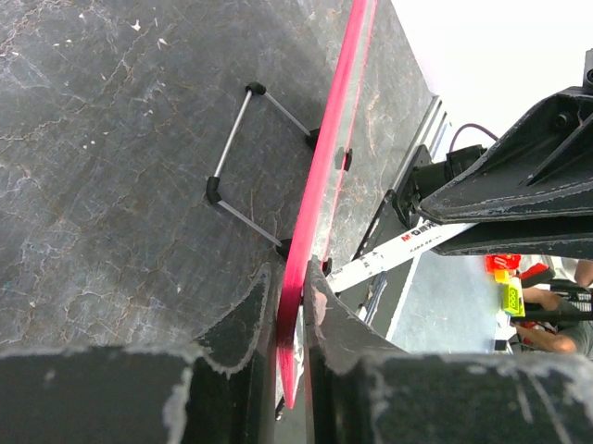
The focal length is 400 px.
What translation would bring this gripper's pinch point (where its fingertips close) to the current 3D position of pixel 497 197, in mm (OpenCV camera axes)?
(78, -28, 1)

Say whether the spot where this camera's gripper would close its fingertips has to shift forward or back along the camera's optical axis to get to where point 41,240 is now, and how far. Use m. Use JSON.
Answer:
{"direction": "forward", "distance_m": 0.111}

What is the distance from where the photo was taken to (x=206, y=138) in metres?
0.378

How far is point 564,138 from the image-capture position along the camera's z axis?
169mm

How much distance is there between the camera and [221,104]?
1.312 feet

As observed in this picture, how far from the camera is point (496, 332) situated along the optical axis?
3.067ft

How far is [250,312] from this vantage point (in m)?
0.097

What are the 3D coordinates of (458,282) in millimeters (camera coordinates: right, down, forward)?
(324, 122, 802)

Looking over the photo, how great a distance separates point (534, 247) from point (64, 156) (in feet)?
0.950

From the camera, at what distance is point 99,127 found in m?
0.301

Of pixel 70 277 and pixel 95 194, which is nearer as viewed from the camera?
pixel 70 277

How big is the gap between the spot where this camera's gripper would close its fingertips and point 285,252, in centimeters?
28.3

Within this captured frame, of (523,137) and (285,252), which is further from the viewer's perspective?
(285,252)

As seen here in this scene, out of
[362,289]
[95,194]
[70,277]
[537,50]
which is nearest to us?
[70,277]

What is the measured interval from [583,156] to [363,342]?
0.440 feet

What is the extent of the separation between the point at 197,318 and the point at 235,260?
0.222 ft

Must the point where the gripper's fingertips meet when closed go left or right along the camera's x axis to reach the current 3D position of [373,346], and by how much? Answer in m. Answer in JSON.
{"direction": "right", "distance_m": 0.017}

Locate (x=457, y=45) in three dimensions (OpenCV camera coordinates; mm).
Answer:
(331, -363, 821)

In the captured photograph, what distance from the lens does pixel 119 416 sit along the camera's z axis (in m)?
0.031

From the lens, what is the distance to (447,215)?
0.505 feet

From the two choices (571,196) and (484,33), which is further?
(484,33)

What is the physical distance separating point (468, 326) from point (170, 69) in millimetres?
729

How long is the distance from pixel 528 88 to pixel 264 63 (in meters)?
0.634

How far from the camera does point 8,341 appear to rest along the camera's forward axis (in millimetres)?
239

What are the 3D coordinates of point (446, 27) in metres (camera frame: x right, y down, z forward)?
(0.303, -0.395, 0.806)

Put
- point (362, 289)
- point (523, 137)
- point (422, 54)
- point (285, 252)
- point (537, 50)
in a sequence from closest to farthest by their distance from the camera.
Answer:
1. point (523, 137)
2. point (285, 252)
3. point (362, 289)
4. point (537, 50)
5. point (422, 54)

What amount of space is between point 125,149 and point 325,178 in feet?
0.770
